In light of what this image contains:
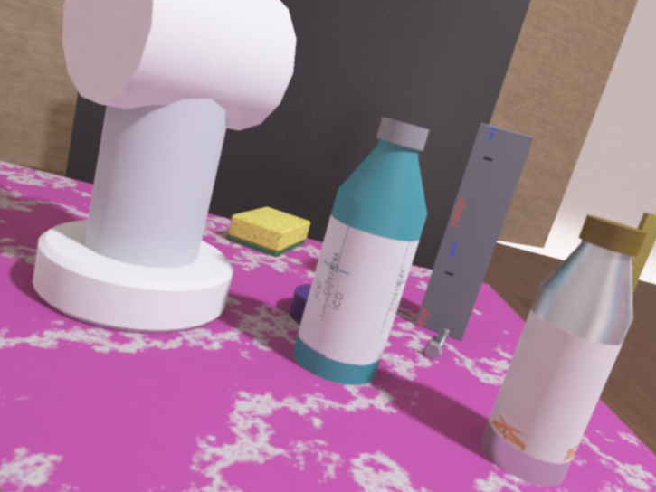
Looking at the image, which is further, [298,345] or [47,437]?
[298,345]

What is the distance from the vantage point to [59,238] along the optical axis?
362 mm

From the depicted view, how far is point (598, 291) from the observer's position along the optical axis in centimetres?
27.3

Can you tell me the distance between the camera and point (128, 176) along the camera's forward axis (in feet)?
1.107

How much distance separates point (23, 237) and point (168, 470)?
294 millimetres

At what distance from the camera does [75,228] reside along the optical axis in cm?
38.9

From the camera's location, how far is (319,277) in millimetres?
345

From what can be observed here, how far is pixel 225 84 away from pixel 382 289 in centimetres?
15.9

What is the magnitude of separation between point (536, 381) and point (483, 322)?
0.266m

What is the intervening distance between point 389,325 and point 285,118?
0.610 m

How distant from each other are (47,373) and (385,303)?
0.624 ft

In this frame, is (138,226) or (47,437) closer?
(47,437)

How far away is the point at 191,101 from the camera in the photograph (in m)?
0.332

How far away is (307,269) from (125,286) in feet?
0.850

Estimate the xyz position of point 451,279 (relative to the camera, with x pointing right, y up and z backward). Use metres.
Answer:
(0.108, -0.030, -0.472)

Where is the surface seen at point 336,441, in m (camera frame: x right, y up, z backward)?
(0.004, -0.103, -0.284)

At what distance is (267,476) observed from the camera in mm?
245

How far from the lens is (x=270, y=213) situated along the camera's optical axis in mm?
636

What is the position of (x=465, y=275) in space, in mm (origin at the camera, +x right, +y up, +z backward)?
(119, -26, -469)

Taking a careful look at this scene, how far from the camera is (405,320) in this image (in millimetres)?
493
